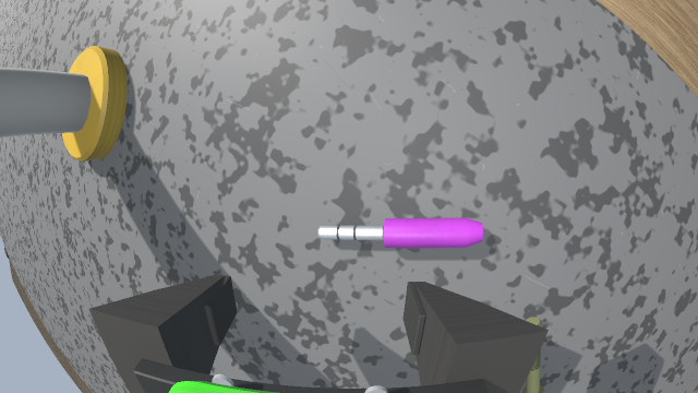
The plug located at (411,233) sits 12.0 centimetres from the camera.
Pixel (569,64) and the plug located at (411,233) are 10.6 centimetres apart.
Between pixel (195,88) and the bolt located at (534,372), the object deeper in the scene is pixel (195,88).
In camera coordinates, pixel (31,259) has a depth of 28.2 centimetres.
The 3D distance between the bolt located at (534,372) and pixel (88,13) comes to 43.2 centimetres.
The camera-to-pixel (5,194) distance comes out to 30.1 centimetres.
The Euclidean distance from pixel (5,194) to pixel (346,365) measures 65.3 centimetres.
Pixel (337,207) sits 14.0 centimetres from the camera.
